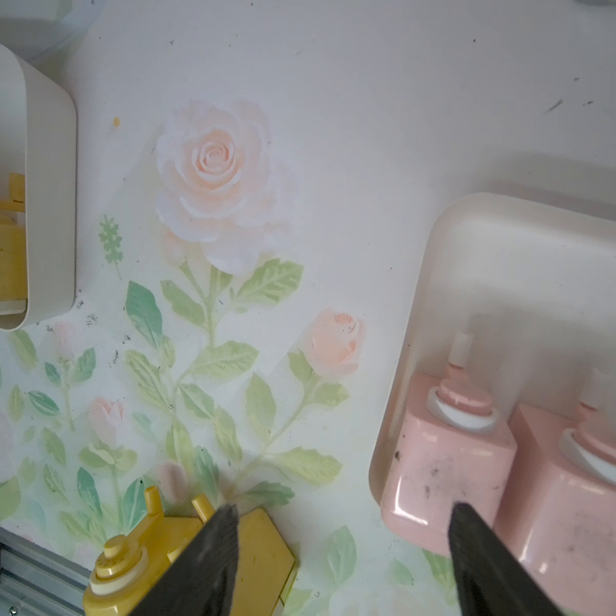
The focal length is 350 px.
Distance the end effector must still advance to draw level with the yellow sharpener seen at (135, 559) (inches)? 3.4
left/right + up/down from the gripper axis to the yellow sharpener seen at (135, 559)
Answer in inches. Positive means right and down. (-5.9, 6.5)
